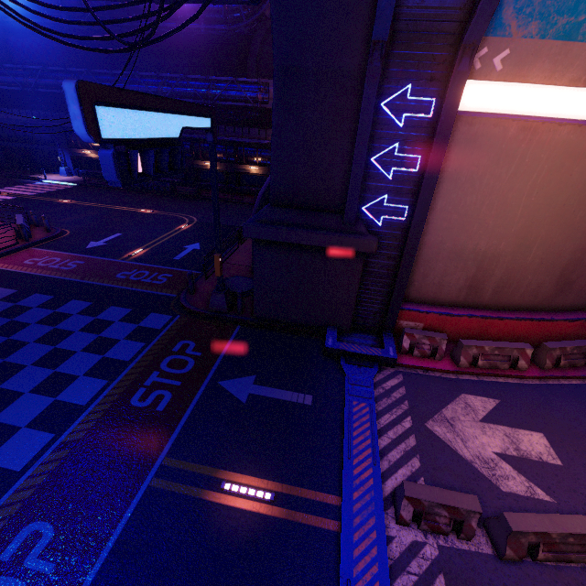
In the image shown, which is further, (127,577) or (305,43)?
(305,43)

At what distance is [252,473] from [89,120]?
25.2ft

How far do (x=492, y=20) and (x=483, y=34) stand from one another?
1.85 feet

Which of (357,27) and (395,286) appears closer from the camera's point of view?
(357,27)

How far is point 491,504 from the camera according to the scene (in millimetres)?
6570

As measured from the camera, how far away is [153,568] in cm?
524

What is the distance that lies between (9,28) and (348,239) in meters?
50.3

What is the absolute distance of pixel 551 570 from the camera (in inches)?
221

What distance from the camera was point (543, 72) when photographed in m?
7.53

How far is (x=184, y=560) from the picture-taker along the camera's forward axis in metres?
5.36

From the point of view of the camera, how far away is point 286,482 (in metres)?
6.67

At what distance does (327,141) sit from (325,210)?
6.71ft

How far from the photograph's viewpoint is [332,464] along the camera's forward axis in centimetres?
709

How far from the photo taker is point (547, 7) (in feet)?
21.6

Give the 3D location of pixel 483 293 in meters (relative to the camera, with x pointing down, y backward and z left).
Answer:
(0.02, -11.12, -7.24)

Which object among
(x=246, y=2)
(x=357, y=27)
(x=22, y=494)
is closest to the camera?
(x=22, y=494)

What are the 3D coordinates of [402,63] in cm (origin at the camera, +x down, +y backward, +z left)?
(-596, -761, -284)

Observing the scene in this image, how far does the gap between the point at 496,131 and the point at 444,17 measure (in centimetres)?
341

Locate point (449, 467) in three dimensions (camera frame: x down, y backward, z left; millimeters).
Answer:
(4311, -7242, -3859)

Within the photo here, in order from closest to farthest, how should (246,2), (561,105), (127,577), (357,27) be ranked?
(127,577), (357,27), (561,105), (246,2)

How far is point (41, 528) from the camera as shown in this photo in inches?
221

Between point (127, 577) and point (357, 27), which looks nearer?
point (127, 577)

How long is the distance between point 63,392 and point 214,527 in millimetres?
5911
